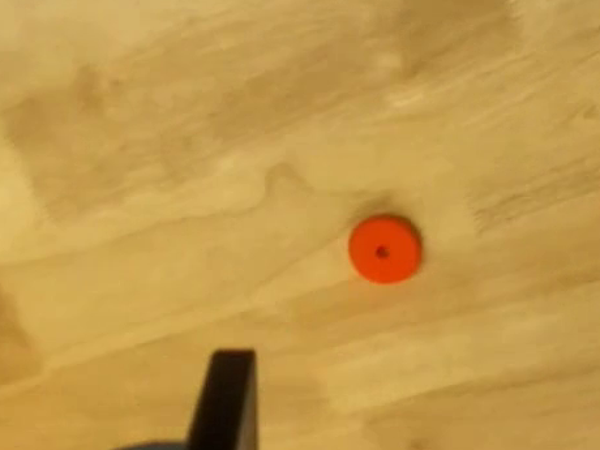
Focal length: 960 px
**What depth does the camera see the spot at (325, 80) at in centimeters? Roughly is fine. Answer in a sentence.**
That's 47 centimeters.

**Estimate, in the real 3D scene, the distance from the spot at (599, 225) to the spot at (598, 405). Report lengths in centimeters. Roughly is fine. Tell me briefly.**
Best guess: 10 centimeters.

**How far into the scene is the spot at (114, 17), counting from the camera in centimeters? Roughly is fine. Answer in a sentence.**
The depth is 48 centimeters.

